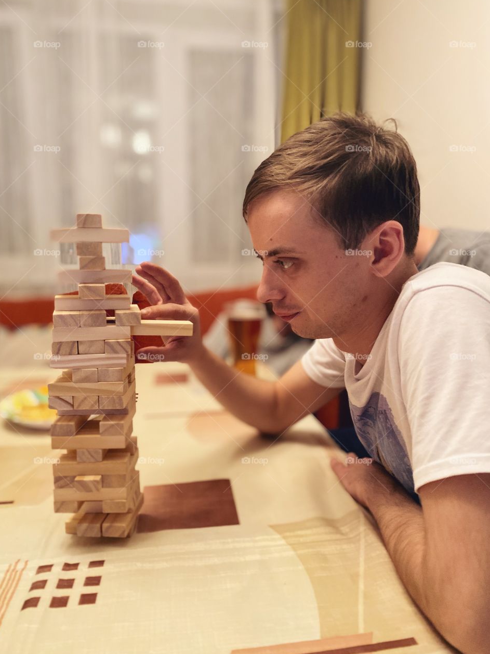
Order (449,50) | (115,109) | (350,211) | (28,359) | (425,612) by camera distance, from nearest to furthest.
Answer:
(425,612) → (350,211) → (449,50) → (28,359) → (115,109)

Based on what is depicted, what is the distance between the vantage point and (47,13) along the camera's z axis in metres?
2.37

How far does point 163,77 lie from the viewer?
250cm

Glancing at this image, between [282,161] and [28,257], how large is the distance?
2.22 m

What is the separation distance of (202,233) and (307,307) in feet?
6.19

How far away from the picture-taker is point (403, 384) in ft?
1.91

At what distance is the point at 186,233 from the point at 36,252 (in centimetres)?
71

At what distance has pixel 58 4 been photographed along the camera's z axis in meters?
2.37

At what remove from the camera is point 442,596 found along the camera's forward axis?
0.47 meters

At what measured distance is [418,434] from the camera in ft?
1.71

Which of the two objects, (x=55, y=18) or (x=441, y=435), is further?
(x=55, y=18)

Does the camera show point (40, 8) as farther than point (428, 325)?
Yes

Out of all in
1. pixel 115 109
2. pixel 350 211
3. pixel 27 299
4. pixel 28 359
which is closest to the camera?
pixel 350 211

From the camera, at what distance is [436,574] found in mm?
476

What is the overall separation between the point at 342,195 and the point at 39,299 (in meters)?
1.83

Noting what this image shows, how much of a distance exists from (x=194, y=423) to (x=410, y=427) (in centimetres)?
56

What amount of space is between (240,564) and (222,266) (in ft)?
6.02

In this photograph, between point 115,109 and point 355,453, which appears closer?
point 355,453

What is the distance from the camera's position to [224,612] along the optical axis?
1.66ft

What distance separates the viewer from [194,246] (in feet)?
7.95

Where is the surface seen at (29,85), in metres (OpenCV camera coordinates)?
(-1.13, -1.26, 2.41)

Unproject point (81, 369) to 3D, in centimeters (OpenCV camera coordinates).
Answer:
(-21, 6, 60)

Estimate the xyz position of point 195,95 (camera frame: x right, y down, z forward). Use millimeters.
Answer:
(-273, -1267, 2521)
